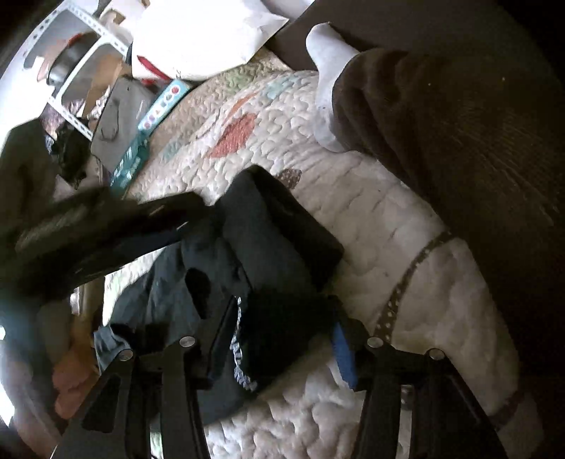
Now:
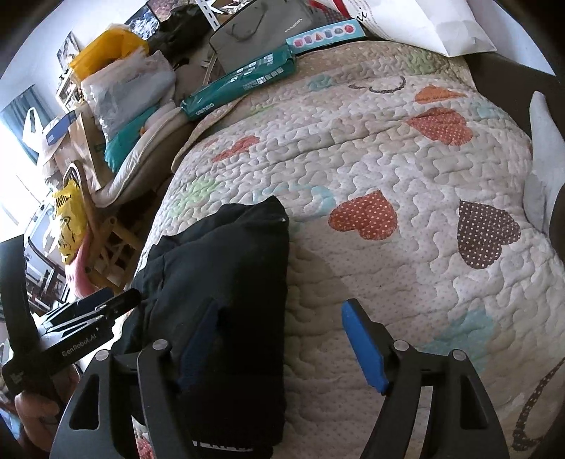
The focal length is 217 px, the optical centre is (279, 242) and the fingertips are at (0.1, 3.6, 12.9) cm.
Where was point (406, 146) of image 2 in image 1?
[209, 177]
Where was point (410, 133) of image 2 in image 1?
[210, 164]
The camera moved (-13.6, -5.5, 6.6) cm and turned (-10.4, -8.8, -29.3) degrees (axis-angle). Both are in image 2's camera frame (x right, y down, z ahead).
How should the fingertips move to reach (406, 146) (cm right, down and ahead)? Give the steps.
Match in image 1: (209, 177)
Lens distortion: too large to triangulate
Estimated depth ~ 20.3 cm
Right of the camera ~ 14.9 cm
Down from the camera ~ -11.3 cm
From the fingertips = (right, down, depth) - fingertips = (14.9, -11.3, 20.3) - (0.1, 3.6, 12.9) = (14.8, -14.9, 7.4) cm
If I closed now, would that point be between the fingertips? no
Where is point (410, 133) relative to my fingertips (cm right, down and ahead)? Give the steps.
Match in image 1: (210, 164)
Lens distortion: too large to triangulate
Estimated depth ~ 20.5 cm
Right of the camera ~ 16.1 cm
Down from the camera ~ -13.4 cm
From the fingertips = (right, down, depth) - fingertips = (16.1, -13.4, 20.5) - (0.1, 3.6, 12.9) = (16.0, -17.0, 7.6) cm
If I closed now, would that point be between the fingertips? no
